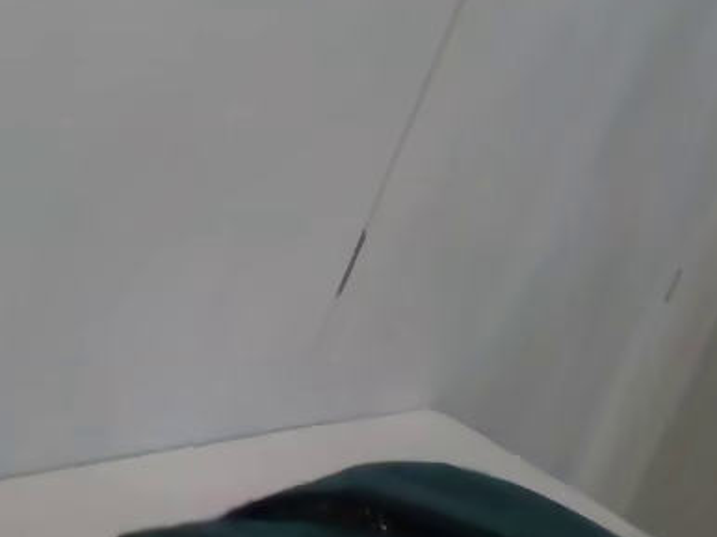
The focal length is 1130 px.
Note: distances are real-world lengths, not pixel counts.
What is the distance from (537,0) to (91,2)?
383mm

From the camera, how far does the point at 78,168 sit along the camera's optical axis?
47.3cm

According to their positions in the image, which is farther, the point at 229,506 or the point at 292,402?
the point at 292,402

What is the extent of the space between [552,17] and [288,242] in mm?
270

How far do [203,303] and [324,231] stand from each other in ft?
0.322

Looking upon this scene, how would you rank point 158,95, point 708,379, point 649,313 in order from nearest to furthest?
1. point 158,95
2. point 649,313
3. point 708,379

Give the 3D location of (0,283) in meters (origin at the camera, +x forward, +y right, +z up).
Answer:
(0.466, -0.149, -0.006)

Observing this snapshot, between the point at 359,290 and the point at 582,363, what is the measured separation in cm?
51.4

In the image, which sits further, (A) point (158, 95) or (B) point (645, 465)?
(B) point (645, 465)

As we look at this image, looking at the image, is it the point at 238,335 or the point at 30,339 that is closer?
the point at 30,339

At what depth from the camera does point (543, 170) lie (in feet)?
2.870

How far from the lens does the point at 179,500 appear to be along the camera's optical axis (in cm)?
57.6

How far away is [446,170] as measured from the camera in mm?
746

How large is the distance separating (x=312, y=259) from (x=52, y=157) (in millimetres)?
229

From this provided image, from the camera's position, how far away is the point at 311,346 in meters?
0.706

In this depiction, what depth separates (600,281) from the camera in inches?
43.71

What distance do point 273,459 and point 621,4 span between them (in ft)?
1.427

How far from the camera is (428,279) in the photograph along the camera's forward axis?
2.621 ft

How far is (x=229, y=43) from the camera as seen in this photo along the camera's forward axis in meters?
0.516

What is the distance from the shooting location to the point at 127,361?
0.559 meters

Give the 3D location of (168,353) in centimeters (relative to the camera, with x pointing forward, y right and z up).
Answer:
(58.4, -9.9, -4.4)

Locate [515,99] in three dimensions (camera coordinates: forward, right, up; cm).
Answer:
(78.2, 10.8, 11.7)

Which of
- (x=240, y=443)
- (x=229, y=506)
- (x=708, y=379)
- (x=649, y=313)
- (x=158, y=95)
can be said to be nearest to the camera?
(x=158, y=95)
